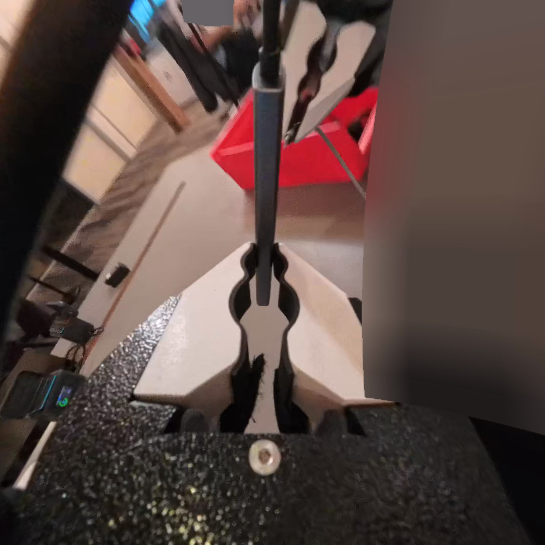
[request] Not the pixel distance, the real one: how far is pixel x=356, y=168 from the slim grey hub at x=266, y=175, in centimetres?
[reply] 35.3 cm.
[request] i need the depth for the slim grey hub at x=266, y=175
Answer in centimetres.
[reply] 9.6 cm.
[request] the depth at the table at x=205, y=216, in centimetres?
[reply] 60.8 cm.
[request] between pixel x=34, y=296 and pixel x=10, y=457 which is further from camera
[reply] Pixel x=34, y=296.
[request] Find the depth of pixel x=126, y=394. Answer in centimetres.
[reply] 6.2 cm.
